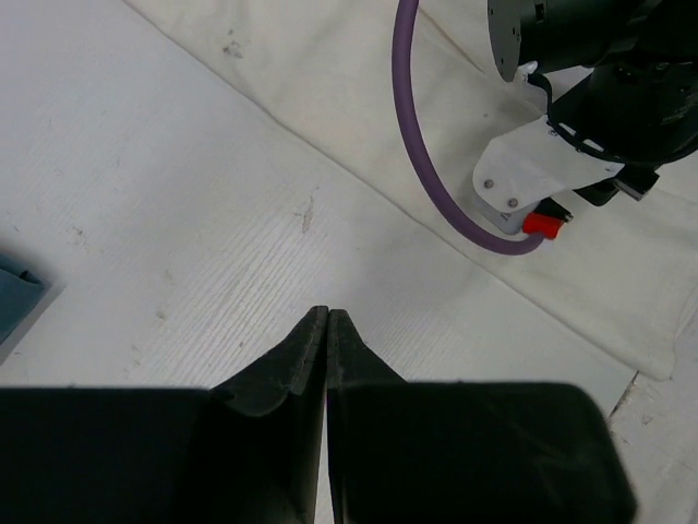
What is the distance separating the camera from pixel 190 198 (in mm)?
323

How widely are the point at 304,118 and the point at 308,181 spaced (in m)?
0.050

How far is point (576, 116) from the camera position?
0.246m

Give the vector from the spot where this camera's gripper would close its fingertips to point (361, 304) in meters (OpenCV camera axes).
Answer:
(0.019, 0.010, 0.178)

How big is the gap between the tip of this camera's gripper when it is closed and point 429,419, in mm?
118

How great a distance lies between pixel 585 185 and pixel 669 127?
0.156 feet

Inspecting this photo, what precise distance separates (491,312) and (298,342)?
260 mm

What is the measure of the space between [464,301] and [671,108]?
0.176m

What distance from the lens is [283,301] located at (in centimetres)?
32.3

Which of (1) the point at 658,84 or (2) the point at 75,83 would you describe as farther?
(2) the point at 75,83

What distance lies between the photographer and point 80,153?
1.046 feet

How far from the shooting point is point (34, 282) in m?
0.292

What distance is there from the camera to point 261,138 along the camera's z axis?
33.1 cm

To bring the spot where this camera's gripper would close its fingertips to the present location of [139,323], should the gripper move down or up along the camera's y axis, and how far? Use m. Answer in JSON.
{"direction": "down", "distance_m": 0.024}

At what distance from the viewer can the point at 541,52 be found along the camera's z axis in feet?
0.613

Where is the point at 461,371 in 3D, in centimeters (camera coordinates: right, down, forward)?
(9.1, 7.9, 32.9)

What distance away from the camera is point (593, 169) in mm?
238

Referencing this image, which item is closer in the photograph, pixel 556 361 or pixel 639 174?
pixel 639 174

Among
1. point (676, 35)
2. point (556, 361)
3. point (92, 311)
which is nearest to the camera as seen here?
point (676, 35)

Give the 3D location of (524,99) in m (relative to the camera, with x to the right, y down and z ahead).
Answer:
(0.147, -0.138, 0.346)

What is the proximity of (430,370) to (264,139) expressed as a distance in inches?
8.66

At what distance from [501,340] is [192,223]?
0.835 feet

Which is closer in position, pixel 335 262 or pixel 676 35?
pixel 676 35

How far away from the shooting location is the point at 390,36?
1.119 ft

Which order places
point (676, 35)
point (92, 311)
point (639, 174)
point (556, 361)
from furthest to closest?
point (556, 361), point (92, 311), point (639, 174), point (676, 35)

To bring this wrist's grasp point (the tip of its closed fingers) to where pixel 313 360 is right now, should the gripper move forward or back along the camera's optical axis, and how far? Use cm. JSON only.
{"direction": "back", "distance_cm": 5.4}

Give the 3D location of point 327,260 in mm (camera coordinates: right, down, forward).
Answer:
(-13, -6, 328)
